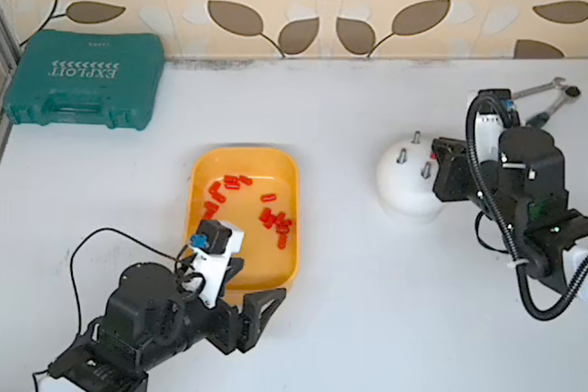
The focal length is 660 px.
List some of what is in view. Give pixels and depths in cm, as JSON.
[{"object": "green plastic tool case", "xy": [116, 80], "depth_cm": 114.0}]
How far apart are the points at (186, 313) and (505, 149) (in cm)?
38.5
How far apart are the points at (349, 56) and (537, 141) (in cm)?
59.7
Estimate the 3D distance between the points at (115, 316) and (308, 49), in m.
0.730
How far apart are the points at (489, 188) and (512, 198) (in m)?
0.064
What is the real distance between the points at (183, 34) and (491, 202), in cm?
68.4
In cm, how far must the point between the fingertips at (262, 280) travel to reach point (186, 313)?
13.2
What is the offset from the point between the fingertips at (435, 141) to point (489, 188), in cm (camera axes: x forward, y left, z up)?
-13.2, -3.3, -5.2
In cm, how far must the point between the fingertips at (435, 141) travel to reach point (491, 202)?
16.4
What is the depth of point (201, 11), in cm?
118.6
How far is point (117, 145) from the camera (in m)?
1.116
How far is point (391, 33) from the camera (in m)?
1.225
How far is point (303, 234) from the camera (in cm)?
102.1
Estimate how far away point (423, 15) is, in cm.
118.8
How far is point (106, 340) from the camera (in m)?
0.656
